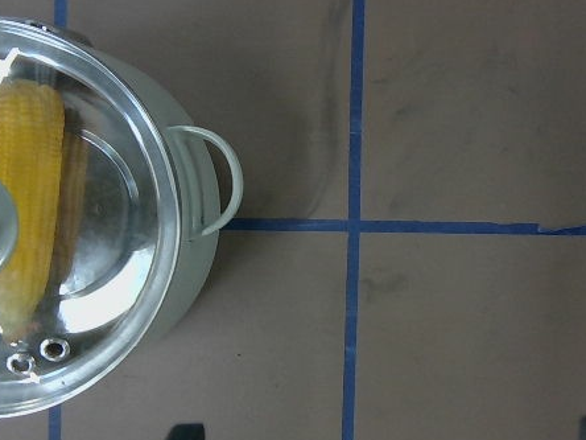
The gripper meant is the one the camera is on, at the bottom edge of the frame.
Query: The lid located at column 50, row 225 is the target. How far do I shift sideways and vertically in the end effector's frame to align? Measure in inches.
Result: left: 8 inches and up: 1 inch
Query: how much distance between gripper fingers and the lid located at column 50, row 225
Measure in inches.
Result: 13 inches
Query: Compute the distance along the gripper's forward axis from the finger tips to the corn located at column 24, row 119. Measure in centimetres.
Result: 25 centimetres
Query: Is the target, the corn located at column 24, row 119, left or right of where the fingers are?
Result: left
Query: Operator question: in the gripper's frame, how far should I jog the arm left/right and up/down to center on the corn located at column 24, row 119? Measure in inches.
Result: left: 9 inches and up: 4 inches
